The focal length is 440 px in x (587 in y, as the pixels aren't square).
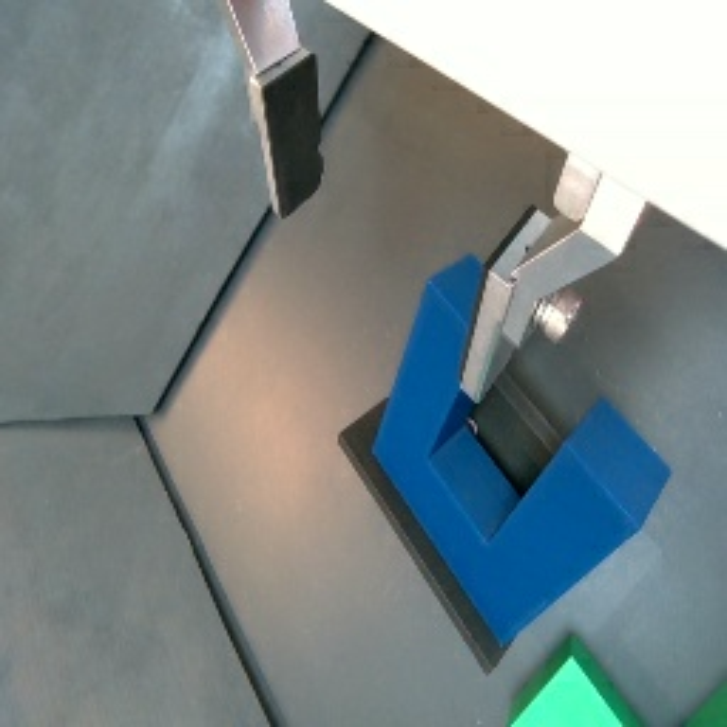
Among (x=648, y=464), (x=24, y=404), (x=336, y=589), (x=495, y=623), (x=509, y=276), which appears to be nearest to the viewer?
(x=509, y=276)

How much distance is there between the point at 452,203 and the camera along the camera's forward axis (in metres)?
0.279

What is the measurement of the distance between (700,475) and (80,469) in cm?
41.5

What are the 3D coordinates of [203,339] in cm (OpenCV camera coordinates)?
(-12.5, -1.4, 36.4)

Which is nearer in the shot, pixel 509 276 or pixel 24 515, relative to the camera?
pixel 509 276

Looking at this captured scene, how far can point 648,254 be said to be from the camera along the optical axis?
22.9 cm

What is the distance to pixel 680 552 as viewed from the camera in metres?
0.212

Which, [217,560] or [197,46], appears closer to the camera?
[197,46]

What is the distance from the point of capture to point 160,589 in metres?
0.323

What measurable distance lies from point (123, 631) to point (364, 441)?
204mm

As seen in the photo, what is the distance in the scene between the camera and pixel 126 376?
1.185ft

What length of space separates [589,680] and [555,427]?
92mm

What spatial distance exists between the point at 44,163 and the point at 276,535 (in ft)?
0.846

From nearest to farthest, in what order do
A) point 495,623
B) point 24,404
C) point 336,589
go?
point 495,623 < point 336,589 < point 24,404

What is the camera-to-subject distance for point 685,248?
22.2cm

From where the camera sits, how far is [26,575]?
1.031ft

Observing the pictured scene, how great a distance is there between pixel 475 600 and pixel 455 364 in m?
0.098

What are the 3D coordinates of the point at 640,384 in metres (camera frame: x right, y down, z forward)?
(0.146, 0.008, 0.226)

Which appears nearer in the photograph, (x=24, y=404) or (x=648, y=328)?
(x=648, y=328)

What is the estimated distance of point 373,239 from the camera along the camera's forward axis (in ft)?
0.991

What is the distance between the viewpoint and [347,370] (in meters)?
0.302

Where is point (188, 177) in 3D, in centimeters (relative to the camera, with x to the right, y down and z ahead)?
(-12.2, -10.2, 32.3)

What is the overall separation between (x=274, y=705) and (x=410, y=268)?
0.242 meters
